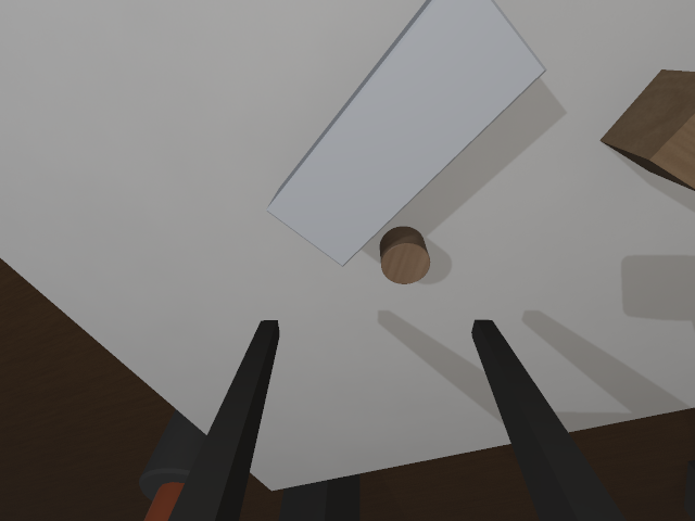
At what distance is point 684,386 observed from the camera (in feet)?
0.856

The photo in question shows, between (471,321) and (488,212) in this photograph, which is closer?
(488,212)

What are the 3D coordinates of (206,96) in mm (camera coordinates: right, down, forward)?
(-69, -80, 164)

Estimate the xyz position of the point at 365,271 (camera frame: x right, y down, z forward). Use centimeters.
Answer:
(1.1, 0.7, 21.6)

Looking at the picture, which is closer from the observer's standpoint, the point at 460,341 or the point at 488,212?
the point at 488,212

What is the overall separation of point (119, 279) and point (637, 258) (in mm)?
329

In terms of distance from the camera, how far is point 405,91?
13.1 centimetres

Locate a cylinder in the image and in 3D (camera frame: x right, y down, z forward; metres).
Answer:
(404, 255), at (0.031, -0.003, 0.183)

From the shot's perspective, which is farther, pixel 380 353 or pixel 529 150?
pixel 380 353

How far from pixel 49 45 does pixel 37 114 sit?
1.43 inches

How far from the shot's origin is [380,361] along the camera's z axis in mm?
259

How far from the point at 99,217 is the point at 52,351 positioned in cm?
187.7

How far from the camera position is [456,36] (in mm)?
121

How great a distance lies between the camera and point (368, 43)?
15.1 centimetres

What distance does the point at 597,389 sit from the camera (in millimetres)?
266

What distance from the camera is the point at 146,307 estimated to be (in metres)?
0.239

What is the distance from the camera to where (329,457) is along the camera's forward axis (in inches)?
13.20

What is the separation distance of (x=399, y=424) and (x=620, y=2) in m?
0.309

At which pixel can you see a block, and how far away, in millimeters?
(406, 123), 137 millimeters
